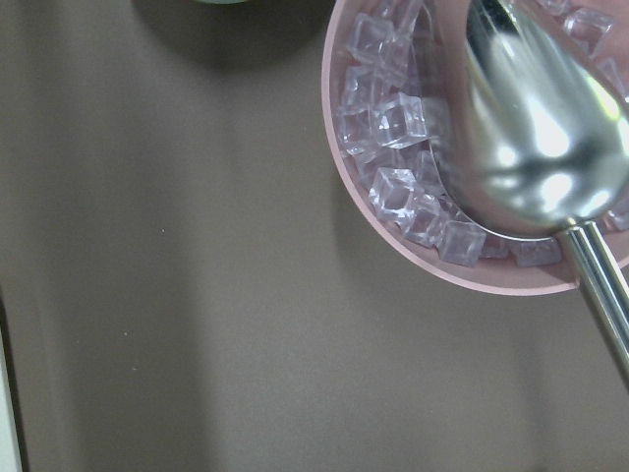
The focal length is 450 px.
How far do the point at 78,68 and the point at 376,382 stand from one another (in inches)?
11.52

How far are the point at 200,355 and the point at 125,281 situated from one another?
0.235ft

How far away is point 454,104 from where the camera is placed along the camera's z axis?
23.6 cm

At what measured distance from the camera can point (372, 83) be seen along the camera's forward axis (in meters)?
0.25

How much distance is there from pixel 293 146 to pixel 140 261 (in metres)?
0.13

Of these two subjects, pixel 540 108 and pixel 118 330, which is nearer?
pixel 540 108

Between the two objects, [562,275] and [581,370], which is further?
[581,370]

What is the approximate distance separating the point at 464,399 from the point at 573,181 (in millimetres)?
186

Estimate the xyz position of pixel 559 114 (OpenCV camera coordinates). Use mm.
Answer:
(113, -56, 210)

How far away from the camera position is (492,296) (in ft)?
1.06

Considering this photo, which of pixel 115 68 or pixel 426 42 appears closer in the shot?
pixel 426 42

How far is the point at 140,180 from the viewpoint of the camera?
303 mm

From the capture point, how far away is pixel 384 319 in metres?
0.32

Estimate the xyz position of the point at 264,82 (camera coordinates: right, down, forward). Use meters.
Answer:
(-0.034, -0.101, 0.303)

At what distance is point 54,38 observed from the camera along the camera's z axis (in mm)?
293

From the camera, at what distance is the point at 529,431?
0.33 metres

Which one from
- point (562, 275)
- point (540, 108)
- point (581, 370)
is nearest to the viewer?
point (540, 108)

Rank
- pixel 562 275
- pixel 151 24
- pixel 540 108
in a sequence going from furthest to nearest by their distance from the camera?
pixel 151 24, pixel 562 275, pixel 540 108

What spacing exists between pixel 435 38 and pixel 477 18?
23mm

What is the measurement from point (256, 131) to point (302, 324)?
136 millimetres

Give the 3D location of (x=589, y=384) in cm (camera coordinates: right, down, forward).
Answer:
(20.1, 11.0, 33.3)

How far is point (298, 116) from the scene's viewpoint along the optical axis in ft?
1.00

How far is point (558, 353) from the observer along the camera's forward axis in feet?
1.08
